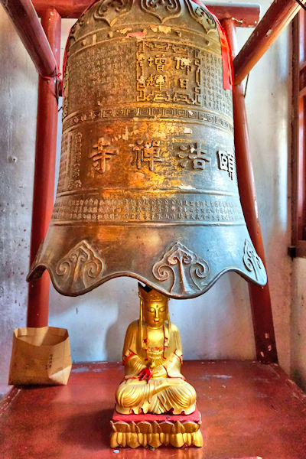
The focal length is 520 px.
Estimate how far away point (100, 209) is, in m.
1.49
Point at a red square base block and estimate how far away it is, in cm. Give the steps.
Position in the image: (156, 430)
Edge pixels: (112, 431), (199, 429)
Size in pixels = √((199 - 112)² + (431 - 429)²) = 87 px
Actual size ≈ 28.5 cm
Distance from the camera = focal length · actual size / size in pixels = 520 · 28.5 / 87 = 170.3 cm
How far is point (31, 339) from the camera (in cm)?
209.4
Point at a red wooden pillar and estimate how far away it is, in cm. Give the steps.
Position in the image: (250, 219)
Edge pixels: (229, 19), (268, 361)
Size in pixels = √((268 - 229)² + (361 - 19)²) = 344 px
Actual size ≈ 148.3 cm
Distance from the camera = focal length · actual size / size in pixels = 520 · 148.3 / 344 = 224.2 cm
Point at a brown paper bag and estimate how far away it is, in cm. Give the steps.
Position in the image: (40, 356)
Edge pixels: (9, 371), (69, 343)
Size in pixels = √((69 - 9)² + (371 - 343)²) = 66 px
Actual size ≈ 26.3 cm
Distance from the camera = focal length · actual size / size in pixels = 520 · 26.3 / 66 = 207.2 cm
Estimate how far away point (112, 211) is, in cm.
148.3
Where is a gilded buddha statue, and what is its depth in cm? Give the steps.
Position in the image: (154, 362)
Edge pixels: (148, 287), (157, 414)
Size in pixels = √((157 - 148)² + (414 - 287)²) = 127 px
Actual size ≈ 44.8 cm
Distance from the camera = focal length · actual size / size in pixels = 520 · 44.8 / 127 = 183.4 cm
